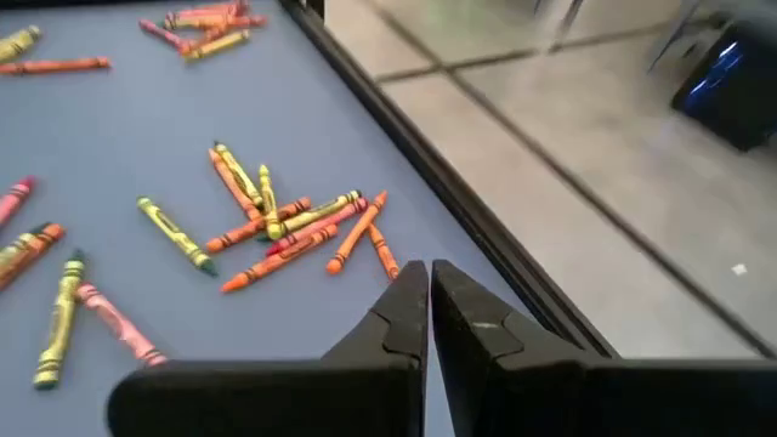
> If you pan a magnifier downward starting at the photo's top edge, which of the pink-red crayon at 20,194 or the orange crayon at 335,262 does it pass over first?
the pink-red crayon
> With pixel columns counted from the left edge, is the centre column minus the pink-red crayon at 20,194's column negative or positive?
positive
> If the gripper moved a little to the left in this view, would it get closer to the pink-red crayon at 20,194?
yes
> Would moving the yellow crayon at 192,253 leftward in the camera view bring it horizontally closer to the orange crayon at 335,262?
no
> A stop to keep the orange crayon at 335,262 from being dragged toward the gripper should go on which side of the orange crayon at 335,262, right or left, in the camera's view?
right
